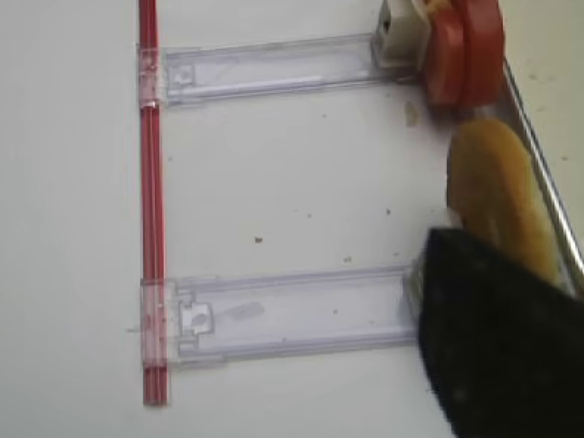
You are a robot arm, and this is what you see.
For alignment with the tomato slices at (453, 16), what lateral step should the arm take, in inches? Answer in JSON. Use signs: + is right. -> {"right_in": 4.6}
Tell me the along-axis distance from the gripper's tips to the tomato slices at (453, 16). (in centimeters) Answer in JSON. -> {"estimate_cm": 21.0}
